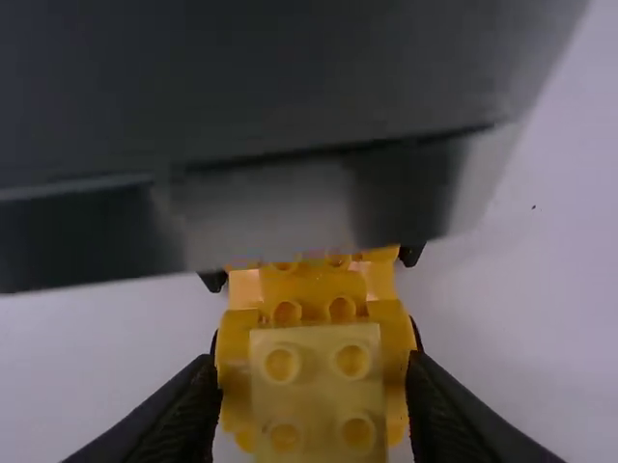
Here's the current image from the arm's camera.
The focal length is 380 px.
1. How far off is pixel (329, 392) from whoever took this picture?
About 88 mm
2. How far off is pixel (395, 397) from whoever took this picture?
About 100 mm
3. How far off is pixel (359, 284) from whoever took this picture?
About 113 mm
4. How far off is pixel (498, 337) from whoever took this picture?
About 131 mm
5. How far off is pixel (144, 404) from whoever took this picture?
About 68 mm
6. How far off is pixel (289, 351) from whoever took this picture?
About 88 mm
